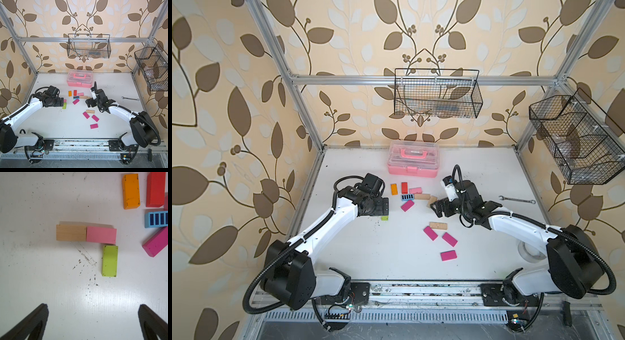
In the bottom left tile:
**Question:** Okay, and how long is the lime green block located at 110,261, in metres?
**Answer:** around 0.060 metres

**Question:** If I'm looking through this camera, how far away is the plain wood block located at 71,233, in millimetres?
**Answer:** I'd say 184 millimetres.

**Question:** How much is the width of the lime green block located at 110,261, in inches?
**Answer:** Something like 1.2 inches.

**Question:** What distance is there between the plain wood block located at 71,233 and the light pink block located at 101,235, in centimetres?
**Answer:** Approximately 5.9 centimetres.

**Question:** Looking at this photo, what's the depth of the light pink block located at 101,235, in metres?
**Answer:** It's 0.185 metres away.

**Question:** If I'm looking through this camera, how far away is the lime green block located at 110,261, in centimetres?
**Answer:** It's roughly 18.9 centimetres from the lens.

